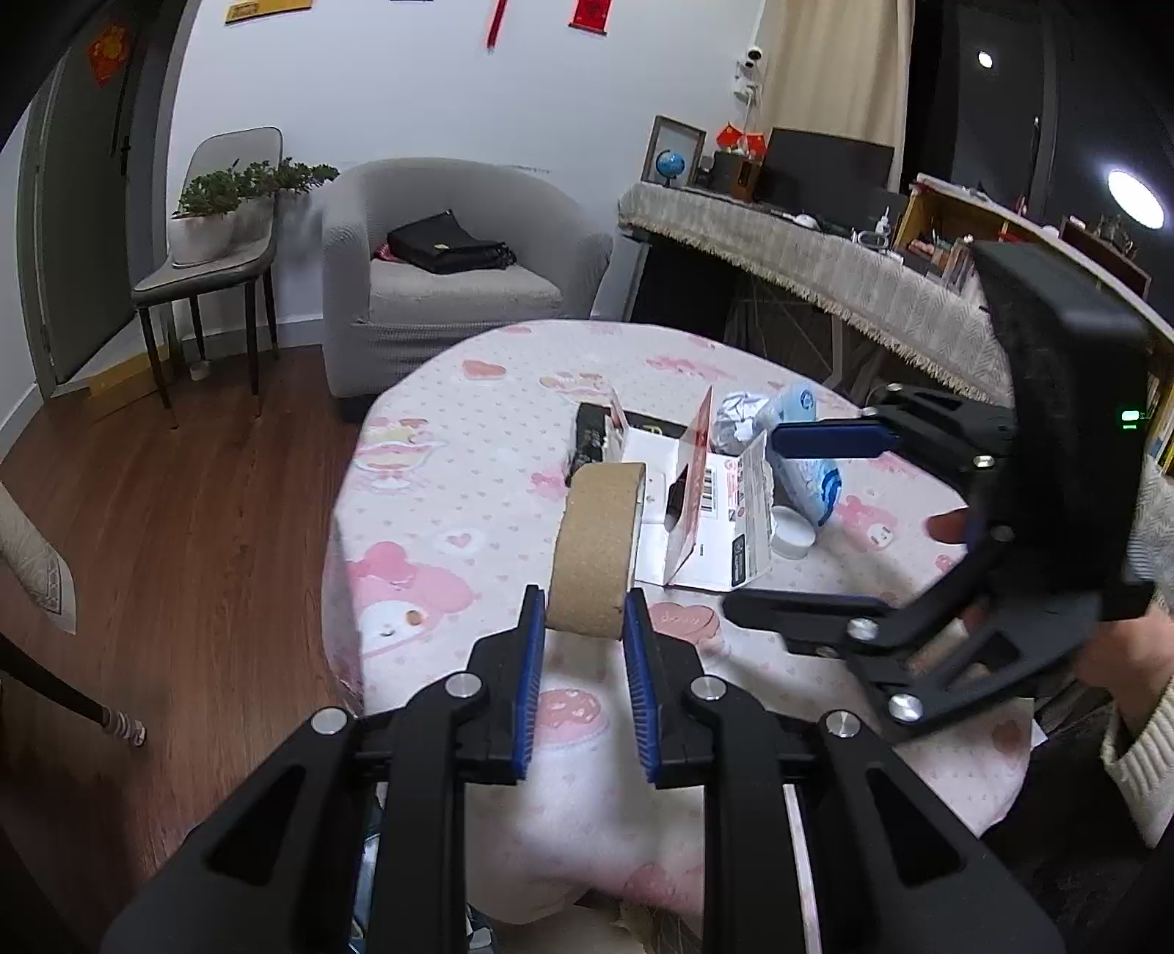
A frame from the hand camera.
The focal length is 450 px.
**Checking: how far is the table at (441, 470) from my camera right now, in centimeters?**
The camera is 20.7 cm from the table at (441, 470).

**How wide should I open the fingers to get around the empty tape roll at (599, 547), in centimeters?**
Somewhere near 2.1 cm.

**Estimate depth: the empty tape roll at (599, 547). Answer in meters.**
That's 0.120 m.

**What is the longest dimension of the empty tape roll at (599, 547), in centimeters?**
About 5.2 cm.

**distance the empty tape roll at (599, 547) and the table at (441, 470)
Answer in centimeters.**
The distance is about 11.6 cm.

